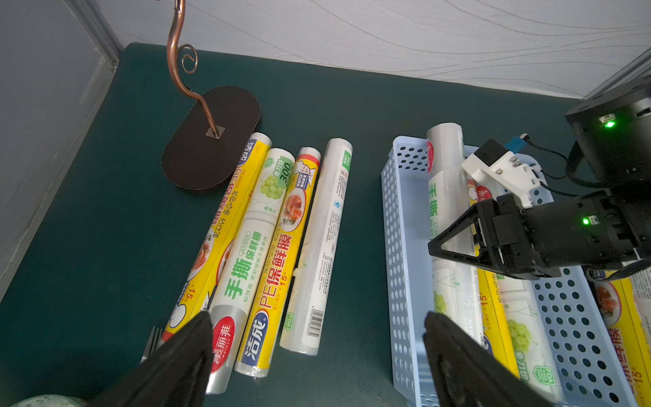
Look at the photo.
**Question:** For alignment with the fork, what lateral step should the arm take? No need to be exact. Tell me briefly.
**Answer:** For the fork: 21 centimeters left.

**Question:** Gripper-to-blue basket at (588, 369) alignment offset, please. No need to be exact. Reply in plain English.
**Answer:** 33 centimeters right and 22 centimeters down to line up with the blue basket.

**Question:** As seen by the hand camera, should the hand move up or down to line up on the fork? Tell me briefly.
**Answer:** Down, in the image.

